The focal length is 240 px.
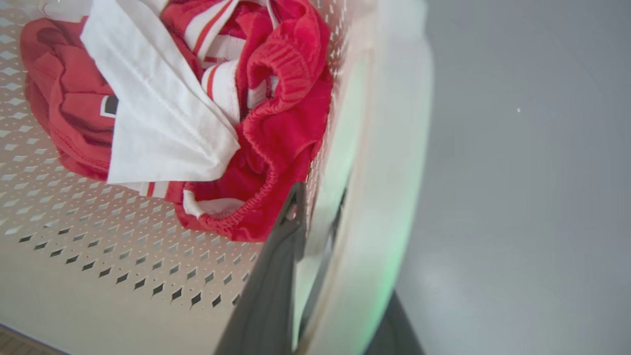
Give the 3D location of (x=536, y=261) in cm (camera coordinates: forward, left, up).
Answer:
(26.6, -25.4, -9.9)

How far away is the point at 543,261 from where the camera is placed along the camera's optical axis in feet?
0.876

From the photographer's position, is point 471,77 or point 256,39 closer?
point 256,39

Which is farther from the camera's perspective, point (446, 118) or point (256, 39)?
point (446, 118)

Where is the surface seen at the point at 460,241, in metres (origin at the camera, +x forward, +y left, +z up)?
(0.287, -0.176, -0.080)

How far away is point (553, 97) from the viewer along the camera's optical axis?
212mm

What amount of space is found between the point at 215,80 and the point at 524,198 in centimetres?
32.2

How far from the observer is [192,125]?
14.6 centimetres

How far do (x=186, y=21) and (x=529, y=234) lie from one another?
38.8 cm

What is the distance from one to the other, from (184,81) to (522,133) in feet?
0.966

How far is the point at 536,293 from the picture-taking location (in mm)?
256

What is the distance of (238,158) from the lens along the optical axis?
0.167m

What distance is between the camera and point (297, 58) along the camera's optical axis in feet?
0.427

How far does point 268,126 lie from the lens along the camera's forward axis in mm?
149

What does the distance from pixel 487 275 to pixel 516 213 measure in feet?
0.257

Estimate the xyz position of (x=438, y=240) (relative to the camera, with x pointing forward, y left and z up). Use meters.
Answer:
(0.292, -0.152, -0.080)

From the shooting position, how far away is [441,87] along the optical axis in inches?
8.75

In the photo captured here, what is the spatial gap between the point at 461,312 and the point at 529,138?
20.1 cm

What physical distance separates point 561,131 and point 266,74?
0.917 ft

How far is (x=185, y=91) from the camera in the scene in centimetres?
14.2

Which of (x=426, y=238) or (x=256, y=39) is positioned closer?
(x=256, y=39)
